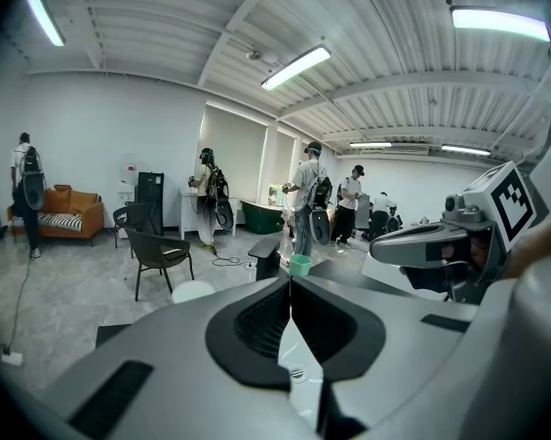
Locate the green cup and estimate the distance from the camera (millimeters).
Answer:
(301,264), 432 millimeters

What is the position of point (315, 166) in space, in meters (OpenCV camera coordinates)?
(0.464, -0.619, 1.603)

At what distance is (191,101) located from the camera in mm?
2016

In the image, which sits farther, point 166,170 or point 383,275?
point 166,170

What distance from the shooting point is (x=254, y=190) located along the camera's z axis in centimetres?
353.1

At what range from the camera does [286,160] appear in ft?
12.72

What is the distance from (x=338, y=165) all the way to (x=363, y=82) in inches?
145.03

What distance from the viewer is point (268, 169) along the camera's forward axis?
353.8 cm

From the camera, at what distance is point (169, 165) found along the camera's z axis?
85.14 inches

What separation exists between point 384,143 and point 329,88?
6.973 ft

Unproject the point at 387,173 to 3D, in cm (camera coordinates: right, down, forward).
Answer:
(352.9, -141.2, 375.6)

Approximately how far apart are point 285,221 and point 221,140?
221.6 cm

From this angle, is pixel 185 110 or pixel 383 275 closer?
pixel 383 275

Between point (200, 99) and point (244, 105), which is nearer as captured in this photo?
point (200, 99)

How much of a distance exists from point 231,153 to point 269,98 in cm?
143.2

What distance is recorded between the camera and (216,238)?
2.51 metres

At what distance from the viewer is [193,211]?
2241 mm

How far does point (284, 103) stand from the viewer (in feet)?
8.62
